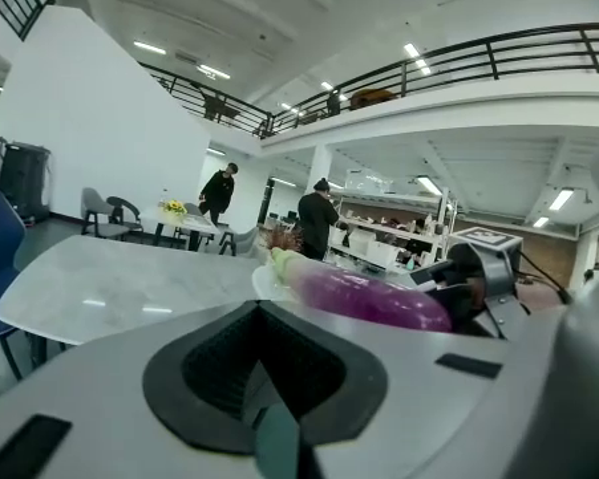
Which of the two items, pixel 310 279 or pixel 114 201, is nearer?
pixel 310 279

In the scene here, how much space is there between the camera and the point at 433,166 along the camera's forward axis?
3267mm

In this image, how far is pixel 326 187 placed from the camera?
8.639 feet

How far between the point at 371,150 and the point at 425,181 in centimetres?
123.6

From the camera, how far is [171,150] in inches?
102.98

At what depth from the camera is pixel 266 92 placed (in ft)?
18.772

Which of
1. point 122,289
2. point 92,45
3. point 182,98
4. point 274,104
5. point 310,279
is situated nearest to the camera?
point 310,279

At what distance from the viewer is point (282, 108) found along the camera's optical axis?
7329 mm

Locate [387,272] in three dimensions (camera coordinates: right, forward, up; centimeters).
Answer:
(112.2, 260.4, -43.7)

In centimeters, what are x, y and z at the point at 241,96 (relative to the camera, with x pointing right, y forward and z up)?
(-226.7, 691.2, 607.4)

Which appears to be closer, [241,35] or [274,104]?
[241,35]

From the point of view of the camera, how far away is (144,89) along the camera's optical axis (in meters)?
2.023

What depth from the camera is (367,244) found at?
2.720 metres

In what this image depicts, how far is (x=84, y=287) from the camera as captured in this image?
14.18 inches

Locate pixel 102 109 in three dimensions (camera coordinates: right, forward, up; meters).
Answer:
(-2.930, 1.717, 1.920)

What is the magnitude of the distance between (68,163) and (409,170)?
6.627 metres

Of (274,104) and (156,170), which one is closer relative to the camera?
(156,170)

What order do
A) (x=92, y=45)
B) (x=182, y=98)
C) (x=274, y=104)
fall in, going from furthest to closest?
1. (x=274, y=104)
2. (x=182, y=98)
3. (x=92, y=45)

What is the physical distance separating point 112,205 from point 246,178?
4.591 m

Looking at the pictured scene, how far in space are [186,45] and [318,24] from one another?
4.709m

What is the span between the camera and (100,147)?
187.9 centimetres

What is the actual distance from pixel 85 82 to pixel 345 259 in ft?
16.608

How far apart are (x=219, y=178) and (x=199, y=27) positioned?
18.052 feet
